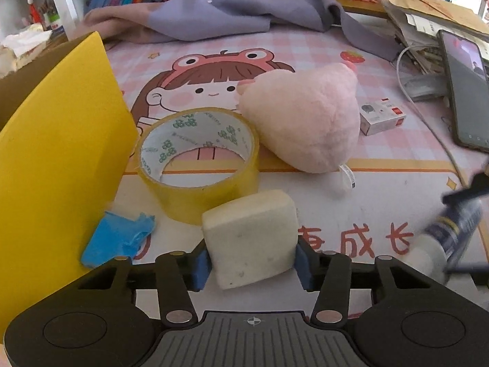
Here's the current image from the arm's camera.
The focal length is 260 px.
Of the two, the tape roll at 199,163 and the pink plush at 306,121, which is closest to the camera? The pink plush.
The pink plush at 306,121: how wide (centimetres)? 7.5cm.
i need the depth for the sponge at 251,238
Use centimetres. 12.3cm.
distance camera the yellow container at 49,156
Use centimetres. 11.6cm.
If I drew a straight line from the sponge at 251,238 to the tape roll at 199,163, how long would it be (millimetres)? 109mm.
